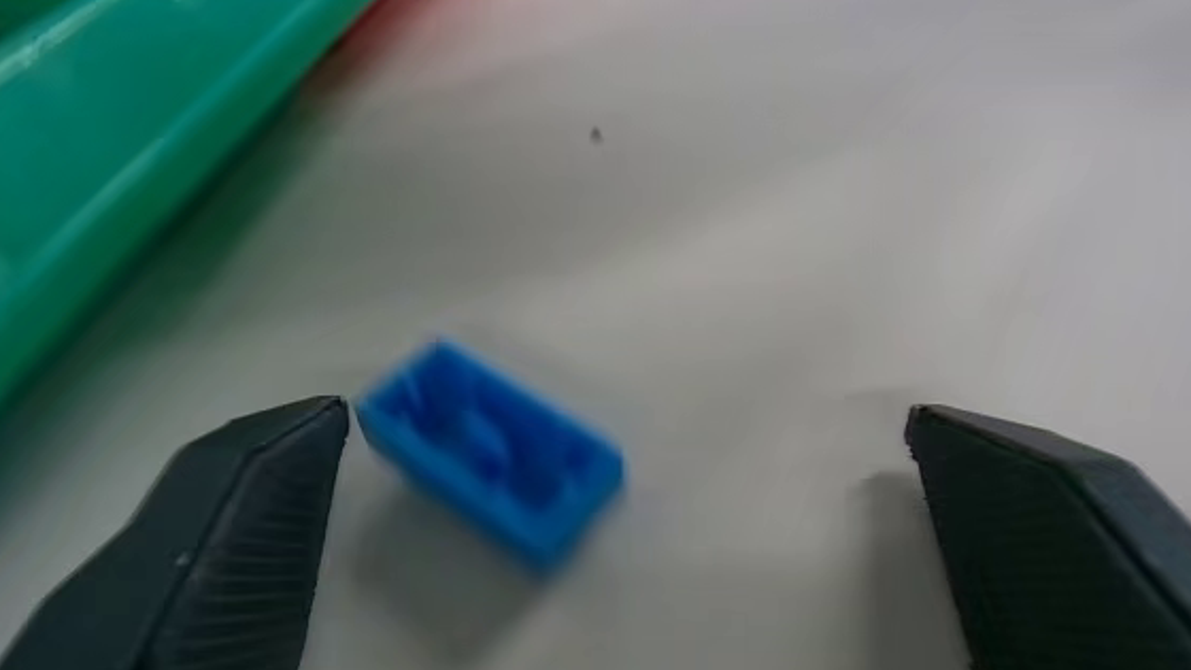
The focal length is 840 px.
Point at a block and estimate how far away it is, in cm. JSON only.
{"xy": [492, 451], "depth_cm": 10.4}
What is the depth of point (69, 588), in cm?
6.0
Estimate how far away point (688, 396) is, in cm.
12.2
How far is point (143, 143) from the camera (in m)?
0.126
